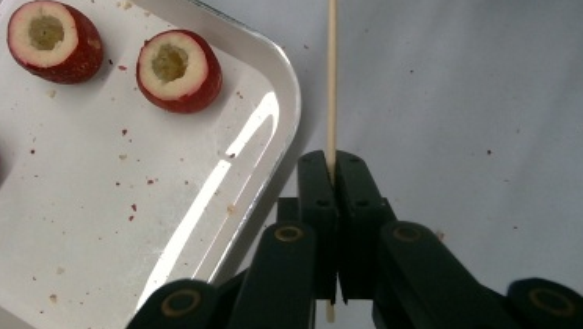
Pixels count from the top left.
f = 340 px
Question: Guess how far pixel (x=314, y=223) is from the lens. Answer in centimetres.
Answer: About 7.6 centimetres

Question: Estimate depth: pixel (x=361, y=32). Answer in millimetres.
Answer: About 143 millimetres

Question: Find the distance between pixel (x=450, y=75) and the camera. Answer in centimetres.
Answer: About 14.0 centimetres

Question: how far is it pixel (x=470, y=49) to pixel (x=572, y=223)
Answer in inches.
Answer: About 3.2 inches

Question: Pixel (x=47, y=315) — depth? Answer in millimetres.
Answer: About 136 millimetres

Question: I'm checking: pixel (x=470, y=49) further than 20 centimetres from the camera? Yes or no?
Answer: No

